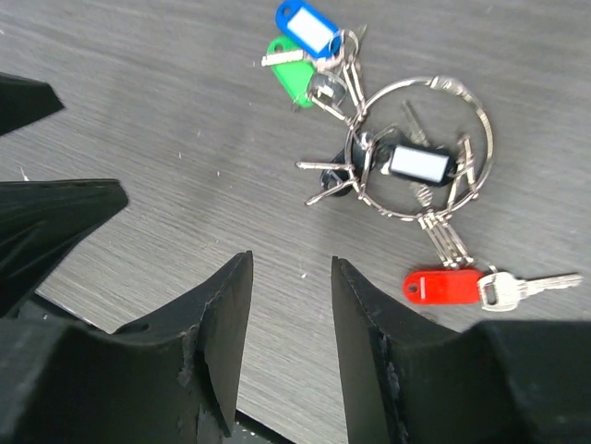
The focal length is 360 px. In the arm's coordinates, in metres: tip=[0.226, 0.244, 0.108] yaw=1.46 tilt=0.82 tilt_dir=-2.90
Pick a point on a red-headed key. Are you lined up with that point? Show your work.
Red-headed key: at (429, 287)
Spot straight below the gripper: (343, 232)
Error right in the picture ≈ 0.055 m
Error up in the picture ≈ -0.029 m
Picture right, in the arm's axes = (cos(yaw), sin(yaw)) = (cos(1.46), sin(1.46)) = (0.111, 0.994)
Picture up, in the arm's axes = (-sin(yaw), cos(yaw)) = (-0.994, 0.111)
Move = error right × picture right + error up × picture up = 0.055 × (0.111, 0.994) + (-0.029) × (-0.994, 0.111) = (0.035, 0.051) m
Goal = tip + move = (0.226, 0.244) + (0.035, 0.051) = (0.261, 0.295) m
Distance to move = √(0.035² + 0.051²) = 0.062 m
Lined up (within 0.02 m)? 0.062 ≥ 0.02, so no
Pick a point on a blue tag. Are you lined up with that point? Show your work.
Blue tag: at (298, 20)
Spot straight below the gripper: (343, 232)
Error right in the picture ≈ -0.028 m
Error up in the picture ≈ 0.132 m
Picture right, in the arm's axes = (cos(yaw), sin(yaw)) = (cos(1.46), sin(1.46)) = (0.111, 0.994)
Picture up, in the arm's axes = (-sin(yaw), cos(yaw)) = (-0.994, 0.111)
Move = error right × picture right + error up × picture up = -0.028 × (0.111, 0.994) + 0.132 × (-0.994, 0.111) = (-0.134, -0.013) m
Goal = tip + move = (0.226, 0.244) + (-0.134, -0.013) = (0.092, 0.231) m
Distance to move = √((-0.134)² + (-0.013)²) = 0.135 m
Lined up (within 0.02 m)? 0.135 ≥ 0.02, so no
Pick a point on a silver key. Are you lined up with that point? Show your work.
Silver key: at (501, 290)
Spot straight below the gripper: (343, 232)
Error right in the picture ≈ 0.095 m
Error up in the picture ≈ -0.030 m
Picture right, in the arm's axes = (cos(yaw), sin(yaw)) = (cos(1.46), sin(1.46)) = (0.111, 0.994)
Picture up, in the arm's axes = (-sin(yaw), cos(yaw)) = (-0.994, 0.111)
Move = error right × picture right + error up × picture up = 0.095 × (0.111, 0.994) + (-0.030) × (-0.994, 0.111) = (0.040, 0.091) m
Goal = tip + move = (0.226, 0.244) + (0.040, 0.091) = (0.266, 0.335) m
Distance to move = √(0.040² + 0.091²) = 0.099 m
Lined up (within 0.02 m)? 0.099 ≥ 0.02, so no
